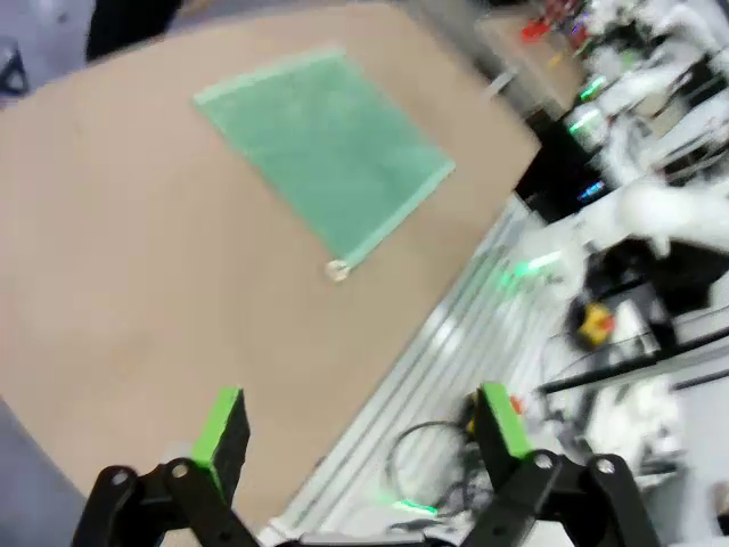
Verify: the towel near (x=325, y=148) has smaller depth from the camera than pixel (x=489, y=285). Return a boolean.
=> true
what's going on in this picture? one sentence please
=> a robot gripper with green-padded fingers is held over a tan table with a flat green cloth on it, with white robot arms and cables blurred off to the right.
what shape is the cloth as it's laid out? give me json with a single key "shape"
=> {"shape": "rectangle"}
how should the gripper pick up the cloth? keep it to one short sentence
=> pinch it gently by a corner or edge and lift slowly.
